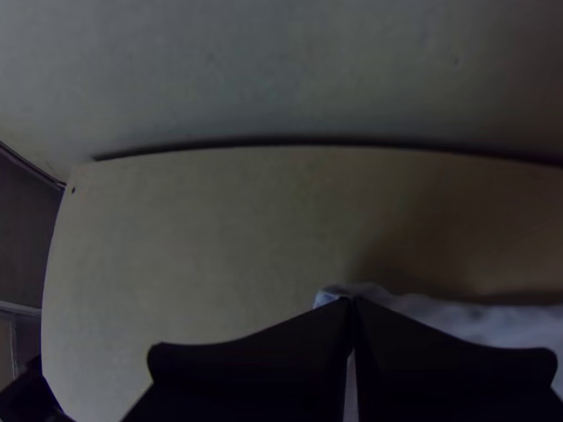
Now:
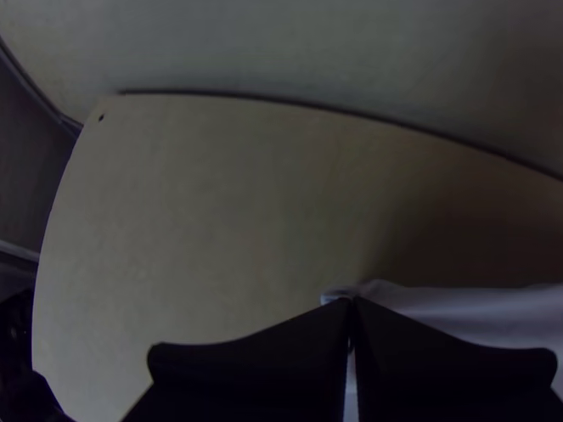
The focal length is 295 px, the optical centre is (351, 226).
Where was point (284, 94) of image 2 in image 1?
[236, 132]
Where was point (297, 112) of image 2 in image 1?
[255, 151]
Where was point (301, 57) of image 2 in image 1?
[229, 84]
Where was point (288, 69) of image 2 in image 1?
[223, 102]
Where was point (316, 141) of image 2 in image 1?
[277, 186]
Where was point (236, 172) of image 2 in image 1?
[191, 241]
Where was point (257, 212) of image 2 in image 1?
[214, 290]
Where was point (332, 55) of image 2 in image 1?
[262, 71]
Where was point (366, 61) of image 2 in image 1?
[306, 67]
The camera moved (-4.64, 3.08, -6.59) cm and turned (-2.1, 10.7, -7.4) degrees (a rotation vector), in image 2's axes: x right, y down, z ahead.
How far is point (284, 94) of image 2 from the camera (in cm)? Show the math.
Match in image 1: (236, 132)
Lens distortion: too large to triangulate
Depth ≈ 23.4 cm
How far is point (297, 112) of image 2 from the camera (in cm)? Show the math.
Match in image 1: (255, 151)
Lens distortion: too large to triangulate
Depth ≈ 24.1 cm
